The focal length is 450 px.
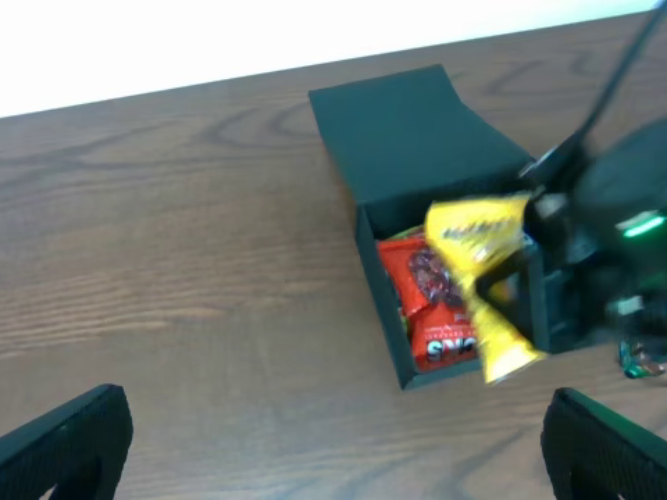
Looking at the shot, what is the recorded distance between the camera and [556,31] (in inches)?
26.96

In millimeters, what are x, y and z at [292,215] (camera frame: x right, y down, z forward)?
(-50, -41, 553)

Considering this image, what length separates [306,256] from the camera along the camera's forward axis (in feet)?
1.74

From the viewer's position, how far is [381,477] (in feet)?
1.41

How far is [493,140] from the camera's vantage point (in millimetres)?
525

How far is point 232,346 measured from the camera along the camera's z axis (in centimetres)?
48.5

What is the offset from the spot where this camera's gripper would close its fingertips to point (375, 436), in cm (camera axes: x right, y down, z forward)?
(4.3, 15.0, 34.9)

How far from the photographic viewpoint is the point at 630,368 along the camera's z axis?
45.2 centimetres

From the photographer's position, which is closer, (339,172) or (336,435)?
(336,435)

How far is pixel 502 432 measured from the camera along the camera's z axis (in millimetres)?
444

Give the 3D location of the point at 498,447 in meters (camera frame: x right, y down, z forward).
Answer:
(0.160, 0.193, 0.438)

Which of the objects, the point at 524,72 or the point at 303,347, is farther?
the point at 524,72

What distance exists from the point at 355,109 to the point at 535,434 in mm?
447

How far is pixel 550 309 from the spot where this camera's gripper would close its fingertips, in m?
0.22

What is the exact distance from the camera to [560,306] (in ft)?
0.89

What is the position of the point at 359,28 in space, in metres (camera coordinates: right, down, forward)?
(0.036, -0.312, 0.634)

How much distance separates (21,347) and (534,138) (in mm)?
667

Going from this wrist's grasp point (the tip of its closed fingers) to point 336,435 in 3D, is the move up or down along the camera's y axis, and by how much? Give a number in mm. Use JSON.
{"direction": "down", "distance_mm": 150}

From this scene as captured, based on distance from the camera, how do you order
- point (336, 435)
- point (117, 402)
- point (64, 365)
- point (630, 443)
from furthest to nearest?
point (64, 365)
point (336, 435)
point (117, 402)
point (630, 443)

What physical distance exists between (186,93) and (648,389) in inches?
26.42

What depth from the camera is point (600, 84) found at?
0.64 m

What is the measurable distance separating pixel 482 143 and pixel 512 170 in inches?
2.33

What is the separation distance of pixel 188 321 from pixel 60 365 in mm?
141

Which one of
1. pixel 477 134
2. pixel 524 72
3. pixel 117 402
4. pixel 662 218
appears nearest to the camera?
pixel 117 402

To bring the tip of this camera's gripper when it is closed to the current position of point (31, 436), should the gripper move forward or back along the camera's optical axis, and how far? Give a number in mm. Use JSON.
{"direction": "back", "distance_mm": 27}

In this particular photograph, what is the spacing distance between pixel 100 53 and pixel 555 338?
62.5 centimetres
